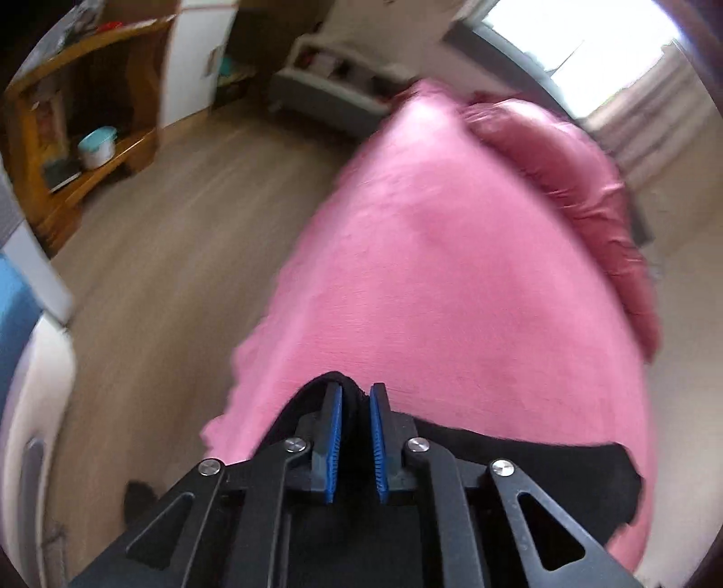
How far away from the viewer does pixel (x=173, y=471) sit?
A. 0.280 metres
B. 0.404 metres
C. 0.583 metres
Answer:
B
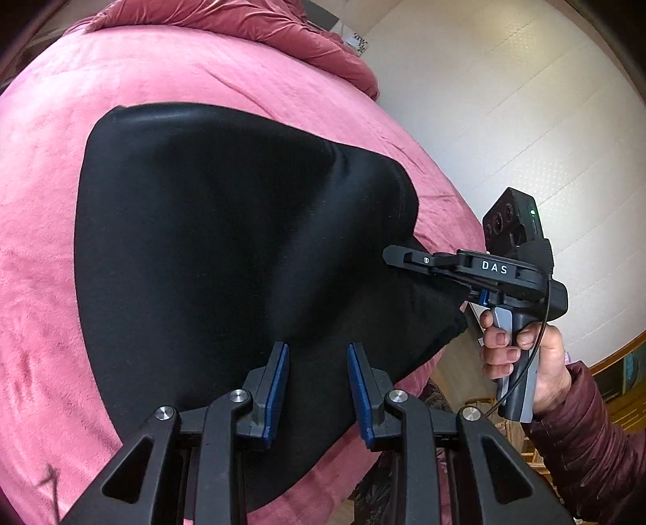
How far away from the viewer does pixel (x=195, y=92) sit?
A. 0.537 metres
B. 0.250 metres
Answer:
B
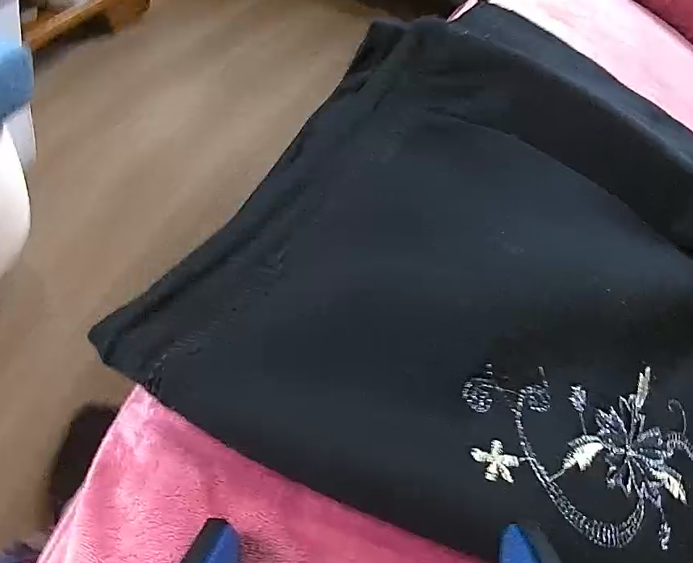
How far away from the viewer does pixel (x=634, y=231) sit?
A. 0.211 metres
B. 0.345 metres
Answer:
A
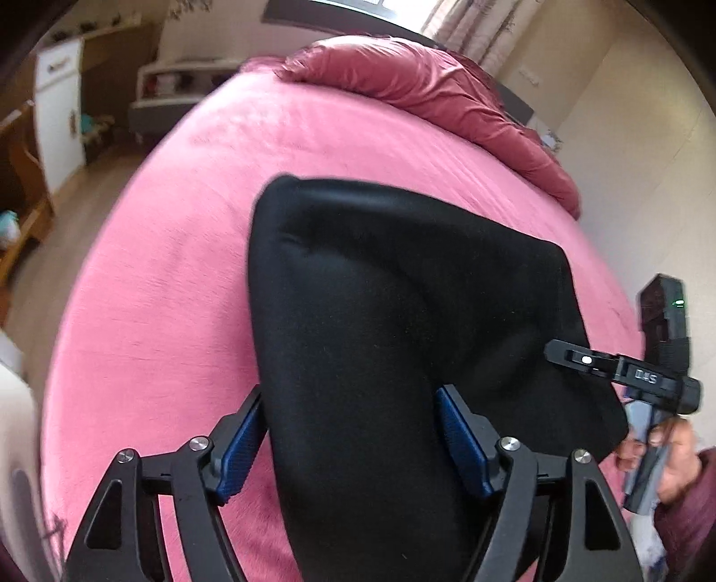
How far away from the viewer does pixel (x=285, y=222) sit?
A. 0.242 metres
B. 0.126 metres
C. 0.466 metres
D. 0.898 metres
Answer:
B
